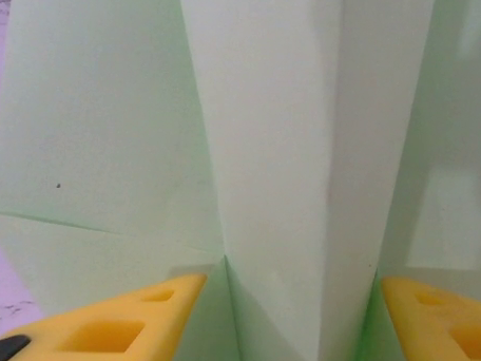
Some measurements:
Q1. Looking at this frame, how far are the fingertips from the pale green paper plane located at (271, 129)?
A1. 41 millimetres

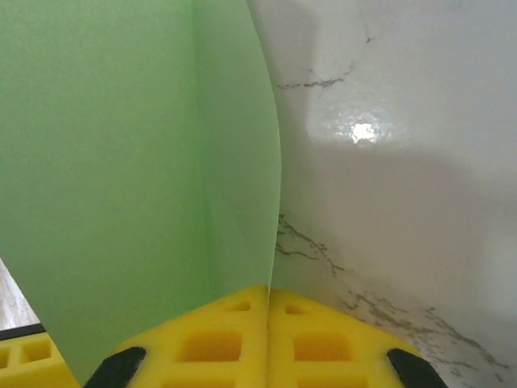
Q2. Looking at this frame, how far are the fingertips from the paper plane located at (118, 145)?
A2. 56 millimetres

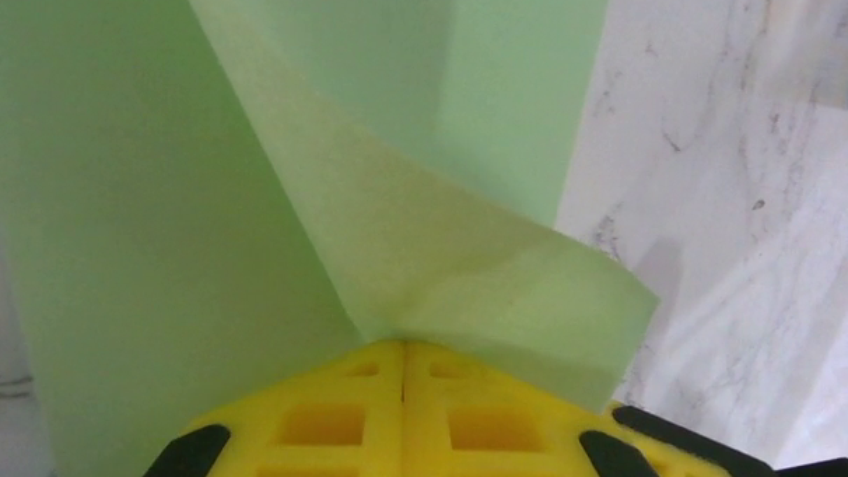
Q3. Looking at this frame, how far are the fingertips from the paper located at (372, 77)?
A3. 50 millimetres

